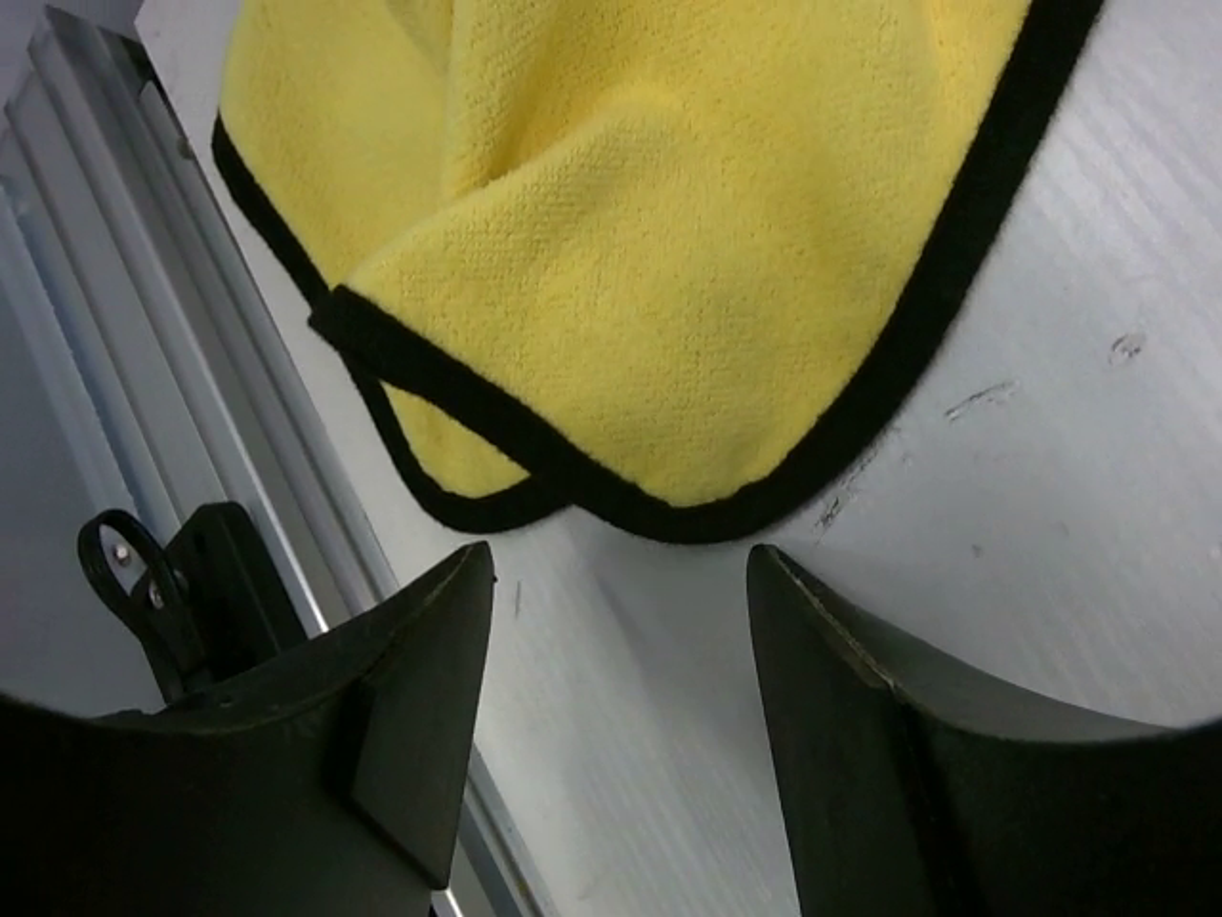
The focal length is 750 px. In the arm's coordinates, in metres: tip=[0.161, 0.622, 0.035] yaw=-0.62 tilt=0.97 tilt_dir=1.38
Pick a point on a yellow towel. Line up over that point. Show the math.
Yellow towel: at (638, 258)
Where the gripper would land: (659, 551)
Error right in the picture ≈ 0.006 m, ignoring height (the point only appears left of the landing spot because of the viewpoint)
Error up in the picture ≈ 0.059 m
Picture right, in the arm's axes = (cos(yaw), sin(yaw)) = (cos(-0.62), sin(-0.62)) = (0.814, -0.581)
Picture up, in the arm's axes = (-sin(yaw), cos(yaw)) = (0.581, 0.814)
Move = error right * picture right + error up * picture up = 0.006 * (0.814, -0.581) + 0.059 * (0.581, 0.814) = (0.039, 0.045) m
New position = tip + move = (0.161, 0.622) + (0.039, 0.045) = (0.200, 0.667) m
Distance to move = sqrt(0.039^2 + 0.045^2) = 0.060 m
Already lined up (within 0.02 m)? 0.060 >= 0.02, so no
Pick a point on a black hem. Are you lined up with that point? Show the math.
Black hem: at (527, 501)
Where the gripper would land: (659, 551)
Error right in the picture ≈ -0.033 m
Error up in the picture ≈ 0.010 m
Picture right, in the arm's axes = (cos(yaw), sin(yaw)) = (cos(-0.62), sin(-0.62)) = (0.814, -0.581)
Picture up, in the arm's axes = (-sin(yaw), cos(yaw)) = (0.581, 0.814)
Move = error right * picture right + error up * picture up = -0.033 * (0.814, -0.581) + 0.010 * (0.581, 0.814) = (-0.021, 0.027) m
New position = tip + move = (0.161, 0.622) + (-0.021, 0.027) = (0.140, 0.649) m
Distance to move = sqrt((-0.021)^2 + 0.027^2) = 0.034 m
Lined up (within 0.02 m)? 0.034 >= 0.02, so no
